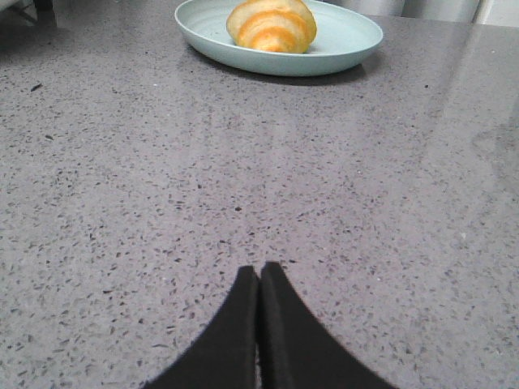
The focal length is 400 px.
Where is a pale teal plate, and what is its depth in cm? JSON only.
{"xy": [349, 36], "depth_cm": 42.9}
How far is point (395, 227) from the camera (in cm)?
20.7
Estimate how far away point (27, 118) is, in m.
0.259
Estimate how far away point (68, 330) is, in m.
0.146
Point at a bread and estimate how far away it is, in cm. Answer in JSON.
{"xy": [280, 26], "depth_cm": 34.6}
